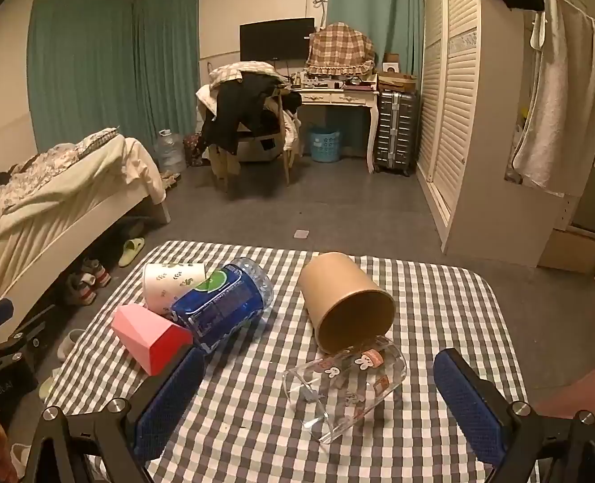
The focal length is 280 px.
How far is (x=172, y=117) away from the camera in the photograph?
3016 mm

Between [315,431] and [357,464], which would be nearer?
[357,464]

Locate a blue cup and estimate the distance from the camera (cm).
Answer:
(226,306), 27.7 cm

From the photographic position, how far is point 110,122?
2.518 m

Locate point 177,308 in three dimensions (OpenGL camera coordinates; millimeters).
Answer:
(-127, -67, -264)

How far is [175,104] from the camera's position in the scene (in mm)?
2910

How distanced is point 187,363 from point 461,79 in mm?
1684

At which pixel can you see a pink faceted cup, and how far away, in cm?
(151, 341), 22.7 cm

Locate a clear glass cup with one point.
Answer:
(348, 386)

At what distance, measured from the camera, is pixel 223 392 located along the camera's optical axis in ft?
0.800

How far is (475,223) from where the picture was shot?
111.8 centimetres

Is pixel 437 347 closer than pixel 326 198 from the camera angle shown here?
Yes

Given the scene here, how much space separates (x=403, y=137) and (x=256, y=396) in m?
2.260

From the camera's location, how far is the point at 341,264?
0.961 ft

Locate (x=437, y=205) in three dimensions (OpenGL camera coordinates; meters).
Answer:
(0.836, 0.237, -1.508)

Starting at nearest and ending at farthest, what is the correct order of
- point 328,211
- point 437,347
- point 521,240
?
point 437,347 → point 521,240 → point 328,211

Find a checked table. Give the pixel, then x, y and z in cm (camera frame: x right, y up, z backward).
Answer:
(275, 482), at (-2.4, -19.9, -16.5)

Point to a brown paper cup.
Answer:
(348,304)

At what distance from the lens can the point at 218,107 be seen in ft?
4.813

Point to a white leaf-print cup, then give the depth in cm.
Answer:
(172, 283), 31.0 cm

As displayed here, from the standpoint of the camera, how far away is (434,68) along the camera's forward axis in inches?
62.18

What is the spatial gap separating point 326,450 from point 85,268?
4.769ft

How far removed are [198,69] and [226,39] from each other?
0.511 metres
